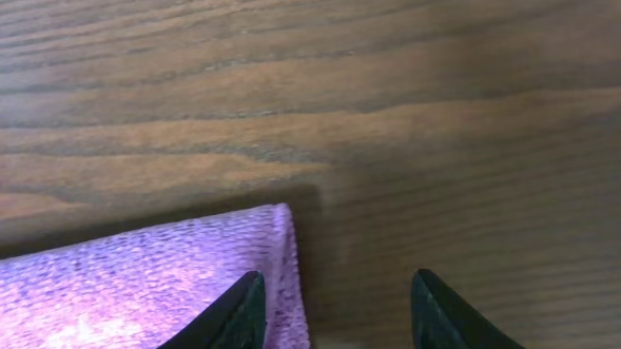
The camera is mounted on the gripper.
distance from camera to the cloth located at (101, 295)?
about 12.0 centimetres

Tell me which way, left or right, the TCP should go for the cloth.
left

